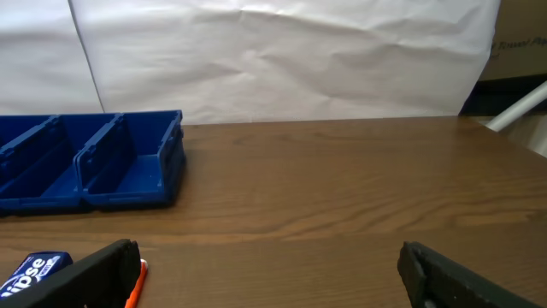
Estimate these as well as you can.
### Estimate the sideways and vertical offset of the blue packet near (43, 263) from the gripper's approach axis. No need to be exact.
You'd move 22 centimeters left and 14 centimeters down.

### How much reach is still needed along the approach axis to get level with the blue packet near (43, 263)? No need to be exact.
11 centimeters ahead.

